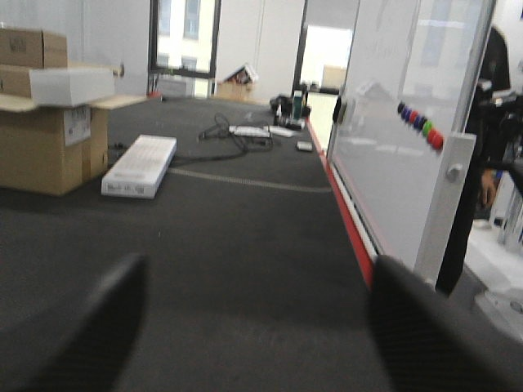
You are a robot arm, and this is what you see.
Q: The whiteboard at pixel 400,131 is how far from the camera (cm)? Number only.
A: 87.7
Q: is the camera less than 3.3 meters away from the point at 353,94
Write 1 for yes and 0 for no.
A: 1
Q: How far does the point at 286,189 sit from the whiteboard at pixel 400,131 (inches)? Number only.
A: 21.4
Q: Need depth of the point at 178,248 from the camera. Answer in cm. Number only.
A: 87.6
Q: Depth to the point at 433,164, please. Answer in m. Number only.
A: 0.670
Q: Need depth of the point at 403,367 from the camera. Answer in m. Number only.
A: 0.102
